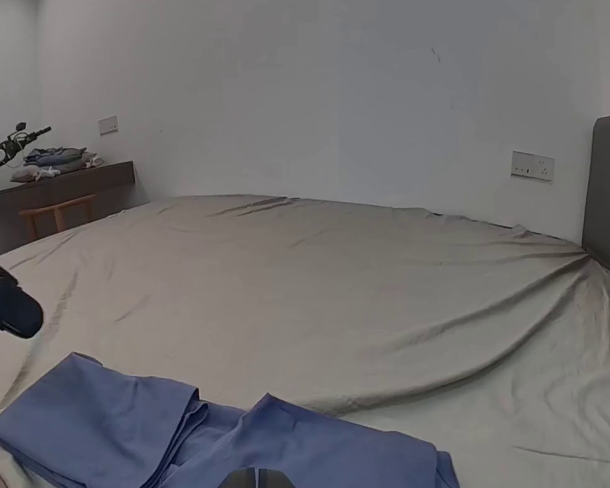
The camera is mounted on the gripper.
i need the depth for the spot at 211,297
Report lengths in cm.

61.4 centimeters

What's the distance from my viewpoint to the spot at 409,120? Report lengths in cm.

135.3 centimeters

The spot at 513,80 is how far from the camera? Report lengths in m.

1.156 meters

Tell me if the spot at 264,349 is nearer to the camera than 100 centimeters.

Yes

